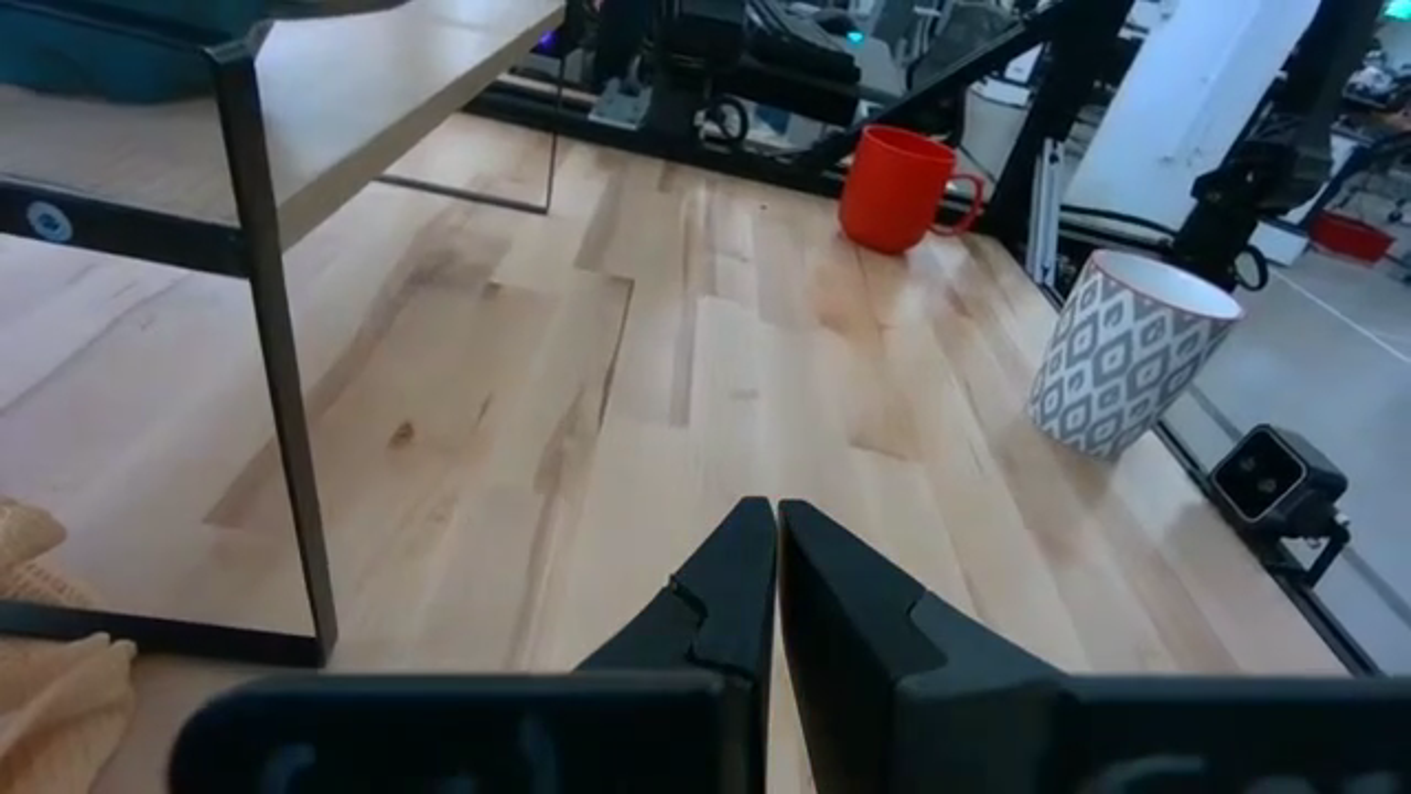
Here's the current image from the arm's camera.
Horizontal move in the image needed to bring the red mug at column 905, row 164 to the white patterned mug at column 1149, row 318: right.
the depth move for the red mug at column 905, row 164 to reach the white patterned mug at column 1149, row 318, relative to the camera, is closer
In image terms, the vertical direction the white patterned mug at column 1149, row 318 must move to reach the red mug at column 905, row 164 is up.
